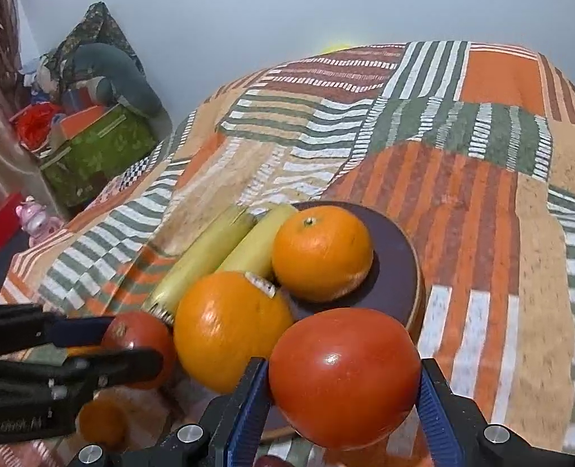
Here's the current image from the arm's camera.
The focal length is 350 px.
What's the range from the camera to the plate near column 401, row 271? 19.6 cm
I want to know how far pixel column 305, row 282 is from the camera. 20.0 cm
distance from camera to pixel column 365, row 58? 50.2 cm
Pixel column 217, row 390 and the plate near column 401, row 271: distance? 12.3 cm
